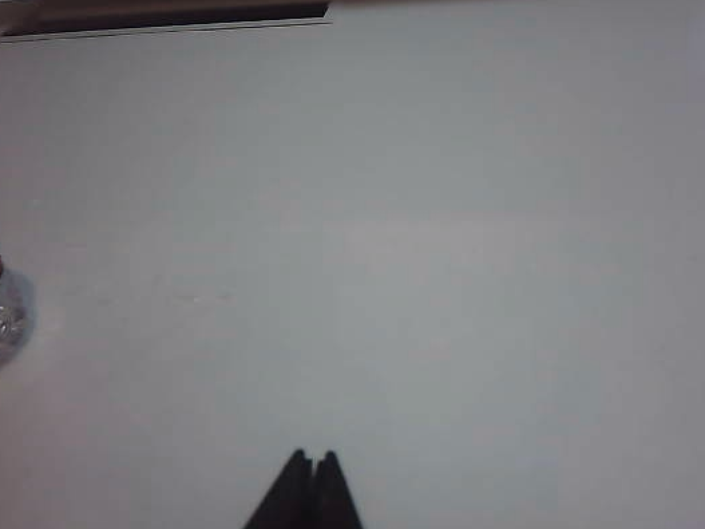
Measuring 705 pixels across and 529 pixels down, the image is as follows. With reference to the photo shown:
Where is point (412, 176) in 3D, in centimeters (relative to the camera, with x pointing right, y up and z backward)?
(3.7, 5.4, -36.9)

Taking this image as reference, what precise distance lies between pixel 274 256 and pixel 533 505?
178 mm

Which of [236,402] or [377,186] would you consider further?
[377,186]

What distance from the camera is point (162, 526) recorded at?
217 mm

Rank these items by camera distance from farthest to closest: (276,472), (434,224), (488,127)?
1. (488,127)
2. (434,224)
3. (276,472)

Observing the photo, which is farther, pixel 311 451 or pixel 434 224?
pixel 434 224

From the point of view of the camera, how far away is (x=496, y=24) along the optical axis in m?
0.544

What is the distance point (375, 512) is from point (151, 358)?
0.417 ft

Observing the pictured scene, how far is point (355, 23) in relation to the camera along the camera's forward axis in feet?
1.934

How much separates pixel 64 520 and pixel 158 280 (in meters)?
0.128

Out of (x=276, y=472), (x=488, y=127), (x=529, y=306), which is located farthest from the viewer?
(x=488, y=127)

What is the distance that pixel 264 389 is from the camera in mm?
258

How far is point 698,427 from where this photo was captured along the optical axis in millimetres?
218

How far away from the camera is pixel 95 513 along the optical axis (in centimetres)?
22.5

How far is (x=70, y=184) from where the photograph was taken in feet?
1.354

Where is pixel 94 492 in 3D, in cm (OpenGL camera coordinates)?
(-9.5, -8.3, -23.1)

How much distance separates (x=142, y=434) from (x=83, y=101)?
368 millimetres

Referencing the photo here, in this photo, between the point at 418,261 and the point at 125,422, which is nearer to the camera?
the point at 125,422

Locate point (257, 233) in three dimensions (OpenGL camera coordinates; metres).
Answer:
(-0.053, 0.017, -0.343)

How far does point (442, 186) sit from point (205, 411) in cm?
18.6

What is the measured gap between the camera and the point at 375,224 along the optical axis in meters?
0.336

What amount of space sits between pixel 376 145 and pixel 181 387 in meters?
0.211

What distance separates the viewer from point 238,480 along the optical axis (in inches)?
8.95
